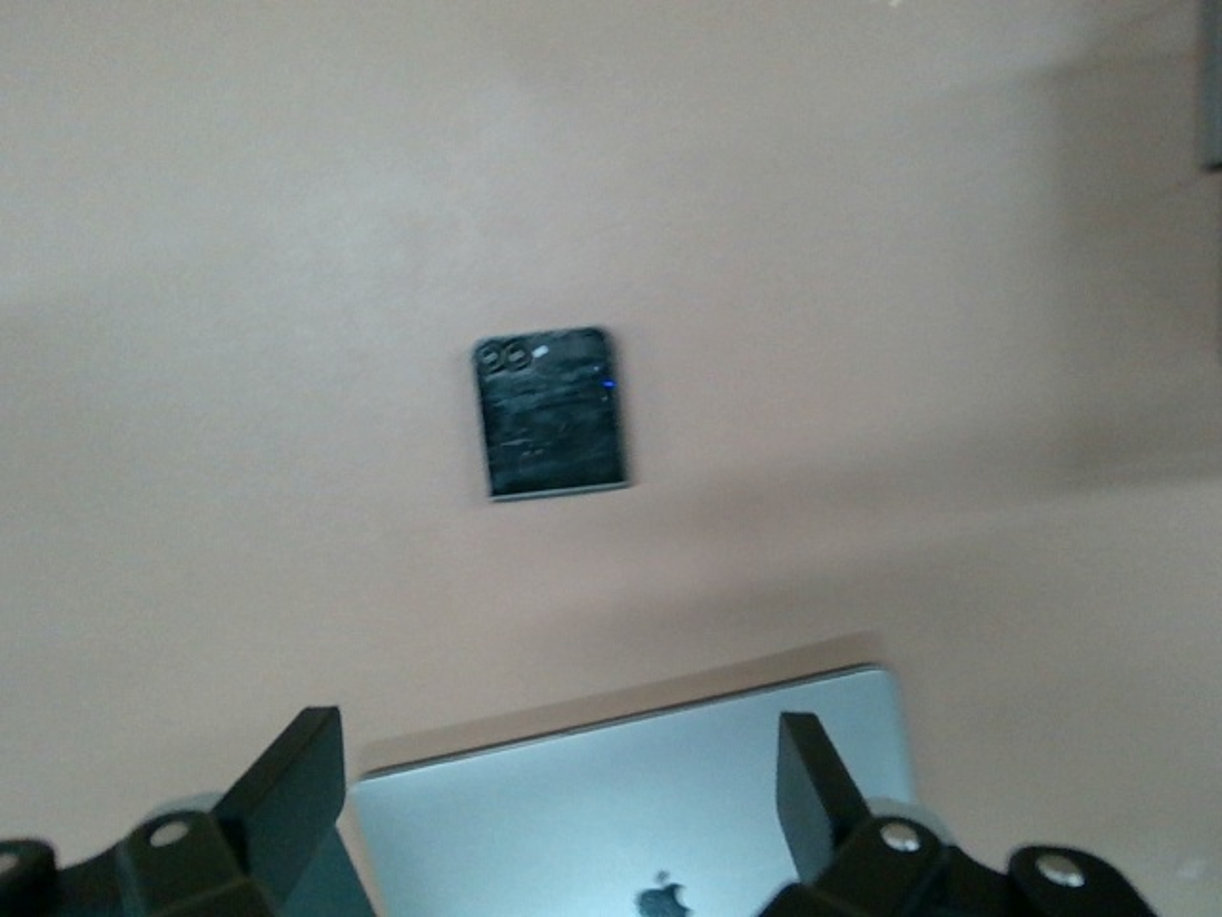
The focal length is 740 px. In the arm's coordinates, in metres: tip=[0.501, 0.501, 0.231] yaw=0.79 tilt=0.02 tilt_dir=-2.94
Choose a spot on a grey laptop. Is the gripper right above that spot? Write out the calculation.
Grey laptop: at (629, 824)
Spot straight below the gripper: (598, 527)
Error right in the picture ≈ 0.014 m
Error up in the picture ≈ -0.166 m
Picture right, in the arm's axes = (cos(yaw), sin(yaw)) = (cos(0.79), sin(0.79)) = (0.704, 0.710)
Picture up, in the arm's axes = (-sin(yaw), cos(yaw)) = (-0.710, 0.704)
Move = error right × picture right + error up × picture up = 0.014 × (0.704, 0.710) + (-0.166) × (-0.710, 0.704) = (0.128, -0.107) m
New position = tip + move = (0.501, 0.501) + (0.128, -0.107) = (0.629, 0.394) m
Length of the move = √(0.128² + (-0.107)²) = 0.167 m
Lined up (within 0.02 m)? 0.167 ≥ 0.02, so no
